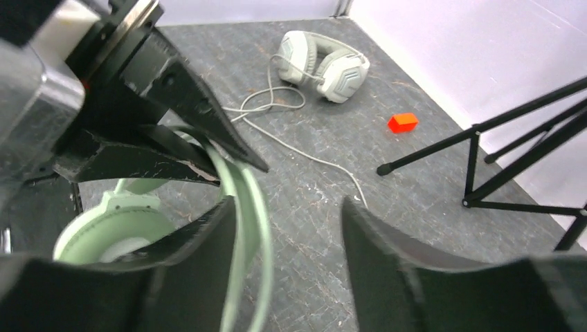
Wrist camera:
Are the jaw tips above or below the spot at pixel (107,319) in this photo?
The jaw tips appear above the spot at pixel (107,319) in the photo.
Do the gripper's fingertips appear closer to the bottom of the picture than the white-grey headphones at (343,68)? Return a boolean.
True.
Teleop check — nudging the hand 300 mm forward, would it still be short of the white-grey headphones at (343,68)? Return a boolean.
true
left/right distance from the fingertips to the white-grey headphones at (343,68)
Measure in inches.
It's 3.5 in to the right.
